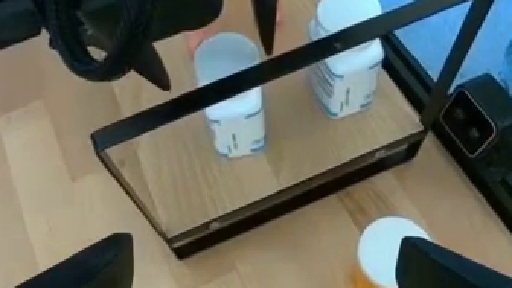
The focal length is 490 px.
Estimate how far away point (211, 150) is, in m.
0.367
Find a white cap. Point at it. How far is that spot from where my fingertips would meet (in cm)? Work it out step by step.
Where the fingertips would meet: pixel (267, 261), depth ≈ 11.0 cm
White cap: pixel (378, 249), depth ≈ 29.8 cm
Ahead = object depth - fingertip depth = 29.8 - 11.0 = 18.8 cm
Right of the fingertips ≈ 8.5 cm
Down from the fingertips ≈ 2.6 cm
Straight-line distance = √(ahead² + right² + down²) = √(18.8² + 8.5² + 2.6²) = 20.8 cm
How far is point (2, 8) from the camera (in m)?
0.218
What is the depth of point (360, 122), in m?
0.358
